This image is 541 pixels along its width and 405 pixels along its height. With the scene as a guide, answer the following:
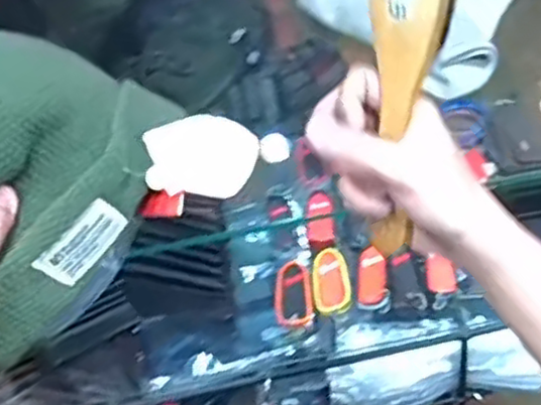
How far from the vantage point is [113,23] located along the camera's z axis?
93.77 inches

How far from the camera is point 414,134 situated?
1.343ft

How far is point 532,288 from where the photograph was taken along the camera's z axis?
40.8 cm

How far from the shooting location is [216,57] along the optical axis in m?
2.25

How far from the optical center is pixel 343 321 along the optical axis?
840 mm

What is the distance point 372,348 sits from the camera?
0.83 metres

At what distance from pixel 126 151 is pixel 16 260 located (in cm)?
7.4

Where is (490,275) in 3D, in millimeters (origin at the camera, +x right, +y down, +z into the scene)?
(135, 45, 419)

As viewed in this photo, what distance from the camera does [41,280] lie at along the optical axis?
1.250ft

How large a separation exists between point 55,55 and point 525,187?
59.2cm

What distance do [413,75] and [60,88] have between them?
0.619 feet

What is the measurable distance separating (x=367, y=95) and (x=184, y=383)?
2.174 ft

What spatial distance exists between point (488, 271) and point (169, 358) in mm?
649

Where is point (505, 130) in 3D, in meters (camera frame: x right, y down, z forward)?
(0.307, -0.095, 0.891)

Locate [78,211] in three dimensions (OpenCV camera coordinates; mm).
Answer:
(-93, 4, 377)

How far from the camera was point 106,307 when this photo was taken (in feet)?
2.69

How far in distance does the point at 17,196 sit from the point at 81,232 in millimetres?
37

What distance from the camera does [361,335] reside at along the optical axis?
850mm

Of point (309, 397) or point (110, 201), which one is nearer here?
point (110, 201)

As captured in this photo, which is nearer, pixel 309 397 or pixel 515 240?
pixel 515 240
